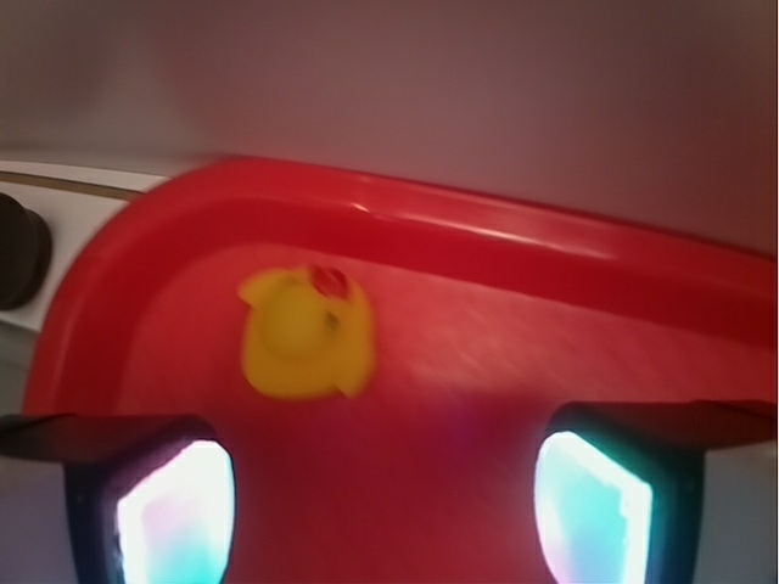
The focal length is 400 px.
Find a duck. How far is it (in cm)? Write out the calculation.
Position in the image: (306, 335)
Edge pixels: (244, 334), (373, 329)
Size in the image = sqrt((373 - 244)^2 + (334 - 329)^2) = 129 px
Real size ≈ 3.7 cm
Depth = focal length * real size / size in the image = 400 * 3.7 / 129 = 11.5 cm
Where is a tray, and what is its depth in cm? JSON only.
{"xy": [511, 243], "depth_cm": 10.6}
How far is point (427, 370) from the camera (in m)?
0.114
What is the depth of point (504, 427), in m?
0.110
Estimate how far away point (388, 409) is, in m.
0.113
